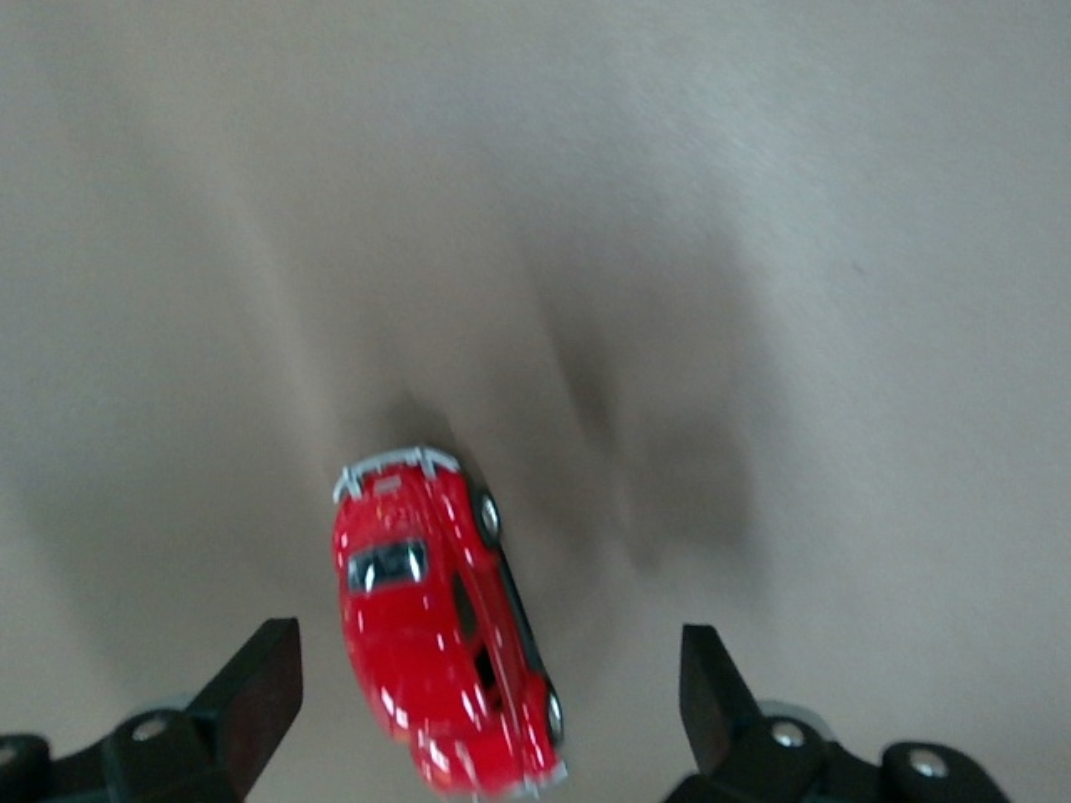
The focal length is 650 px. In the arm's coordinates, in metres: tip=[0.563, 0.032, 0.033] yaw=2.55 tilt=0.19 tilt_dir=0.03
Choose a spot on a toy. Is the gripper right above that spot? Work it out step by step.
Toy: pixel (440, 643)
Going straight down, the gripper lands at: (521, 571)
Offset right in the picture ≈ -0.017 m
Offset up in the picture ≈ -0.005 m
Picture right, in the arm's axes = (cos(yaw), sin(yaw)) = (cos(2.55), sin(2.55)) = (-0.830, 0.558)
Picture up, in the arm's axes = (-sin(yaw), cos(yaw)) = (-0.558, -0.830)
Move = offset right × picture right + offset up × picture up = -0.017 × (-0.830, 0.558) + (-0.005) × (-0.558, -0.830) = (0.017, -0.005) m
Target = tip + move = (0.563, 0.032) + (0.017, -0.005) = (0.580, 0.027) m
Distance to move = √(0.017² + (-0.005)²) = 0.018 m
Lined up (within 0.02 m)? 0.018 < 0.02, so yes
